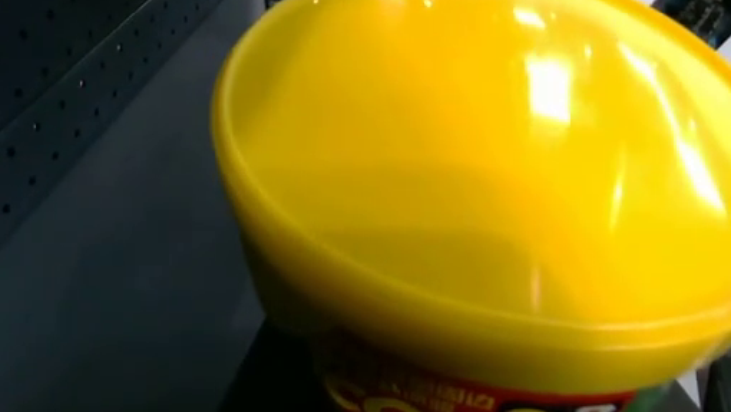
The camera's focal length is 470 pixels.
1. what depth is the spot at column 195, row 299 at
~10.8in
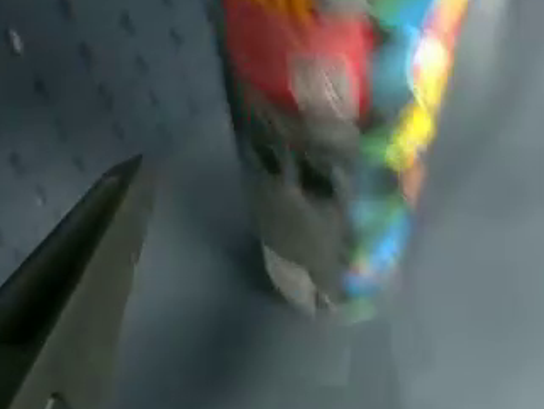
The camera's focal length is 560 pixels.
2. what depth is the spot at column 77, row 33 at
~10.0in
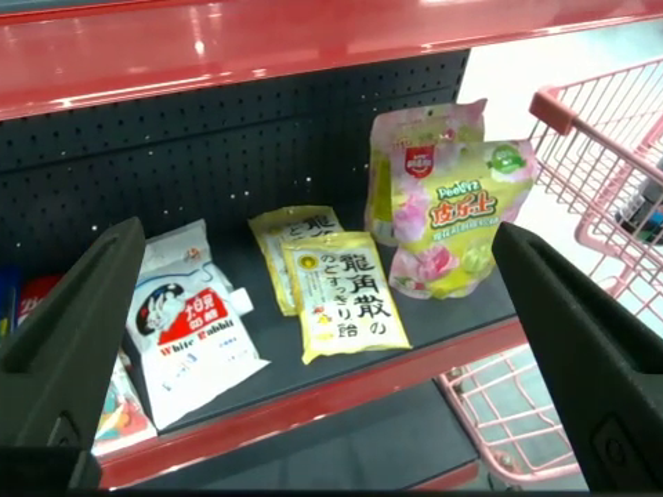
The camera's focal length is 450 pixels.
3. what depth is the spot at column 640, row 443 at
~3.2in
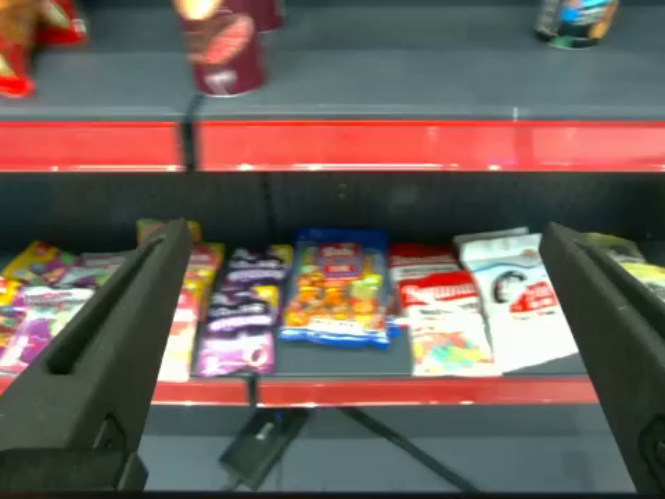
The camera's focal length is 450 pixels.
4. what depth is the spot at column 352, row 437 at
~38.5in
